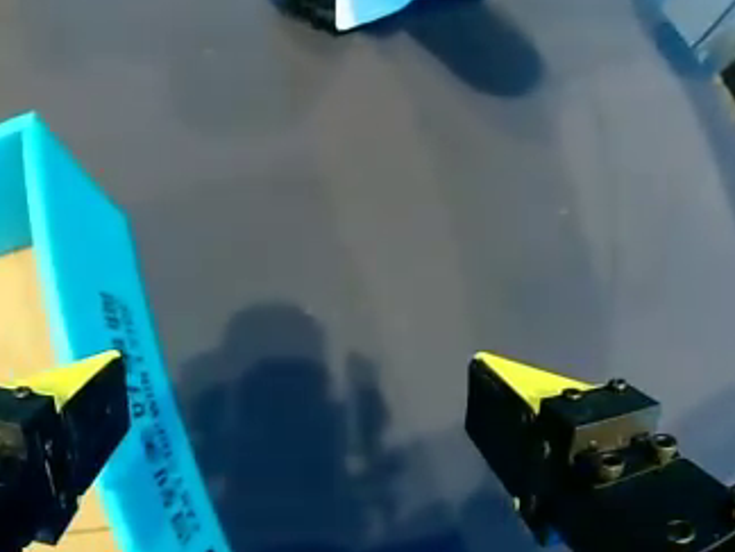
the point at 85,500 depth estimate - 26.2 cm.
point-to-point distance the point at 429,264–the point at 441,403 - 9.7 cm.
front-most of the point at 441,403, the point at 538,76 - The point at 441,403.
